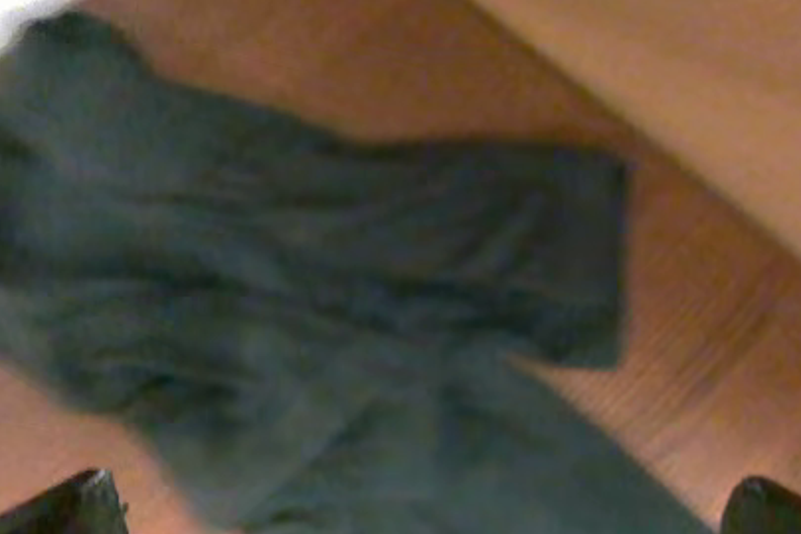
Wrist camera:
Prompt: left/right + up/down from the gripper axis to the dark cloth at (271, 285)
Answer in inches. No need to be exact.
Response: You'd move 3 inches to the left and 3 inches down.

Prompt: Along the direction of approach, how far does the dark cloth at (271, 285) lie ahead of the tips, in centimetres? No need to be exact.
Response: 21 centimetres or so.

